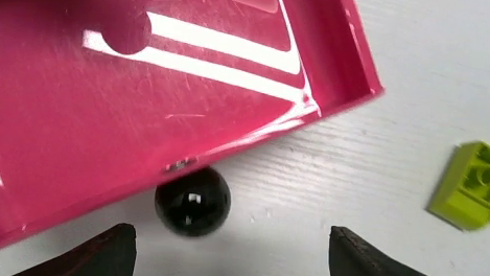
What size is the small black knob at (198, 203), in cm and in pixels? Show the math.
Physical size ≈ 2.9 cm
Opposite edges: (161, 219), (229, 191)
Apparent size = √((229 − 161)² + (219 − 191)²) = 74 px
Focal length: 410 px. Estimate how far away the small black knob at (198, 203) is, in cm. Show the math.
Depth = focal length × physical size / apparent size = 410 × 2.9 / 74 = 16.1 cm
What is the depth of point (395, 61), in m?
0.260
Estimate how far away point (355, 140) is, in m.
0.257
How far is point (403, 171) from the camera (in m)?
0.260
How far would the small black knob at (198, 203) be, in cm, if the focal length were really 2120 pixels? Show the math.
Depth = focal length × physical size / apparent size = 2120 × 2.9 / 74 = 83.1 cm
